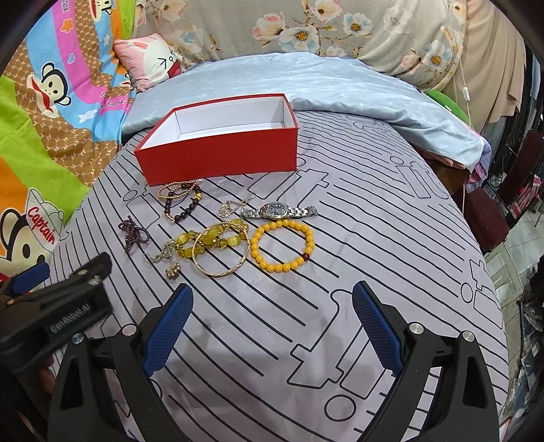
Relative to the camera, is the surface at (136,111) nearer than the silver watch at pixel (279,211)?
No
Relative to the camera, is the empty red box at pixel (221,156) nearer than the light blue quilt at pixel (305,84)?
Yes
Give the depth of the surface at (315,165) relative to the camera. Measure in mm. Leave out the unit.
294
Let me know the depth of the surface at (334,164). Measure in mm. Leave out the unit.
296
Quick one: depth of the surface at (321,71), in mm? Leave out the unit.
690
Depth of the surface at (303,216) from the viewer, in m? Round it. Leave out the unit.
0.24
